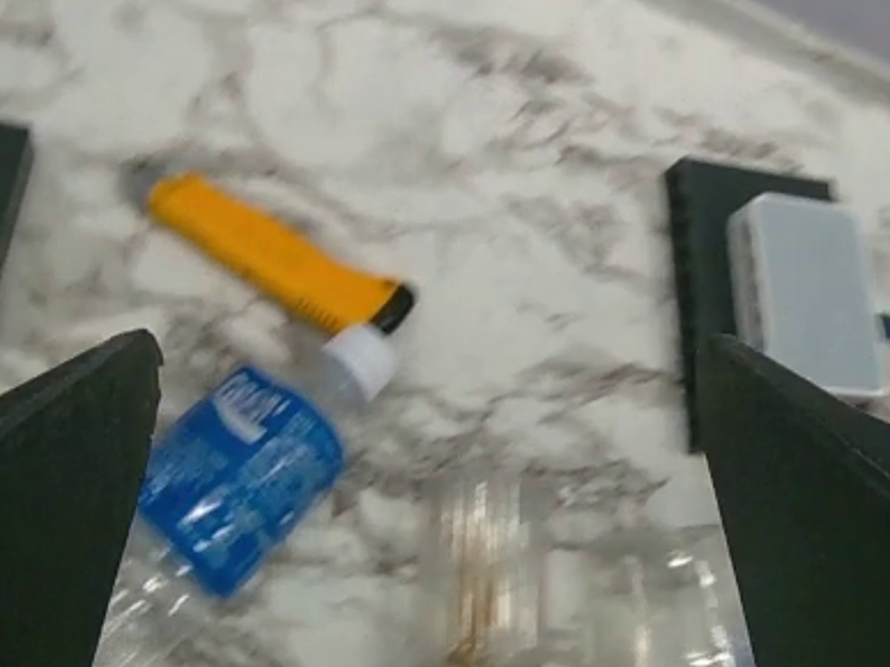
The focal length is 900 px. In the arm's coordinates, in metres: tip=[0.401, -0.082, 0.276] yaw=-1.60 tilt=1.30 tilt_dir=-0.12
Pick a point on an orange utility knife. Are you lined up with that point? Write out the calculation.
Orange utility knife: at (339, 297)
Spot straight below the gripper: (260, 504)
Error right in the image ~ 0.031 m
Error up in the image ~ 0.096 m
Image right, in the arm's axes = (cos(yaw), sin(yaw)) = (cos(-1.60), sin(-1.60)) = (-0.029, -1.000)
Image up, in the arm's axes = (-sin(yaw), cos(yaw)) = (1.000, -0.029)
Move = error right * image right + error up * image up = 0.031 * (-0.029, -1.000) + 0.096 * (1.000, -0.029) = (0.095, -0.034) m
New position = tip + move = (0.401, -0.082) + (0.095, -0.034) = (0.496, -0.116) m
Length of the move = sqrt(0.095**2 + (-0.034)**2) = 0.101 m
Lined up (within 0.02 m)? 0.101 >= 0.02, so no
